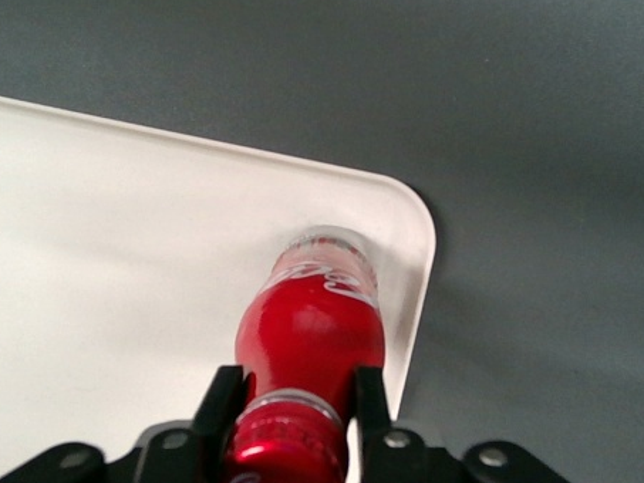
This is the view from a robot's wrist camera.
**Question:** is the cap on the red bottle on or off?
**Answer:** on

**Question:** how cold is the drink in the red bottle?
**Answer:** Can't tell its temperature from a photo.

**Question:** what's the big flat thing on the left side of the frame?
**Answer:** a white tray

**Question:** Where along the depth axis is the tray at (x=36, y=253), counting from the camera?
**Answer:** It's about 32.9 centimeters away.

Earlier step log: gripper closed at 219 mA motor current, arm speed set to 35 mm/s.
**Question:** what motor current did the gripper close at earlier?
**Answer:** It closed at 219 mA.

